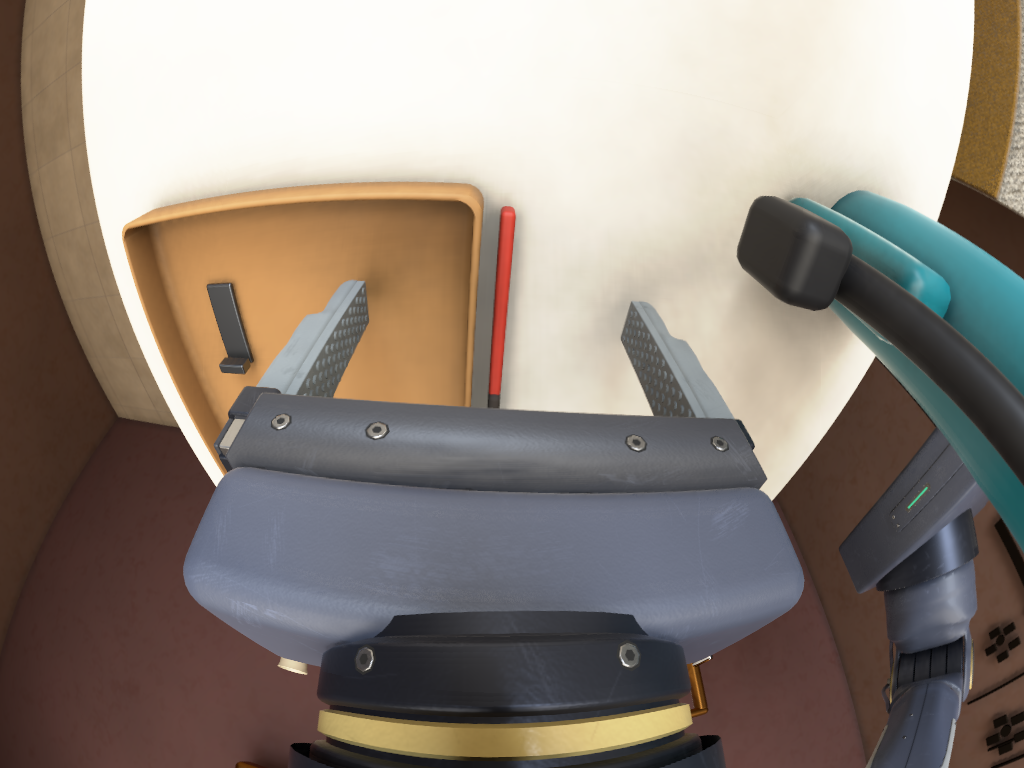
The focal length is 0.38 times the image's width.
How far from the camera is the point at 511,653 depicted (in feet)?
0.12

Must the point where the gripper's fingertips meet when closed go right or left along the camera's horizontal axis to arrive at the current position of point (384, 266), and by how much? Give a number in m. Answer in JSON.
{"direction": "left", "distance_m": 0.051}

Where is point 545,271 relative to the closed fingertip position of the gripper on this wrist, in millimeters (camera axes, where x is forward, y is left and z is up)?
(11, -21, 19)

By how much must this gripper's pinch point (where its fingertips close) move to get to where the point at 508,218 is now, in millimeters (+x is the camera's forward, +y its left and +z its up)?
(-18, -4, 33)

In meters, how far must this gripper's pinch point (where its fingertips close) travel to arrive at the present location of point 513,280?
0.02

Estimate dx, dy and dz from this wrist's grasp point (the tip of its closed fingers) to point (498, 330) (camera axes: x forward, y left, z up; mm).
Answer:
(13, 0, -8)

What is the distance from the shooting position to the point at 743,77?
0.361ft

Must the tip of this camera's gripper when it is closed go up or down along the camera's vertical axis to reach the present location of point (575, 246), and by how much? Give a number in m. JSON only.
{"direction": "up", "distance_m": 0.029}

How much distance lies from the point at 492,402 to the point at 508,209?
0.09 metres

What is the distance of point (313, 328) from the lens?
0.12 meters

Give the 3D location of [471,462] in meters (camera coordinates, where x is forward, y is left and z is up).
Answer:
(0.068, 0.007, -0.014)

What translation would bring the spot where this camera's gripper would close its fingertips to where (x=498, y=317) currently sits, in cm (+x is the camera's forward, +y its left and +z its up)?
(0.9, 0.0, -0.2)

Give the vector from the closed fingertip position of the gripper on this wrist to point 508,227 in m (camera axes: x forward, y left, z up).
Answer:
(-0.016, -0.004, 0.030)

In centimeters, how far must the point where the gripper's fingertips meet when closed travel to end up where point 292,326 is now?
10.8

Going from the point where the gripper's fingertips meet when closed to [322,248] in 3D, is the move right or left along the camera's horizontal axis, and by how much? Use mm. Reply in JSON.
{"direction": "left", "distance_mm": 79}

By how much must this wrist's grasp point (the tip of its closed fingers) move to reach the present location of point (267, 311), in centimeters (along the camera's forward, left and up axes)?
(1.1, 11.9, 0.6)

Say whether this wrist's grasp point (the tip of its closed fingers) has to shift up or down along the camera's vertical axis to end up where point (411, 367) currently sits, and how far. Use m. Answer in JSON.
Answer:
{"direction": "down", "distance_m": 0.023}

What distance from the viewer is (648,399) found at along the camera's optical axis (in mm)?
138
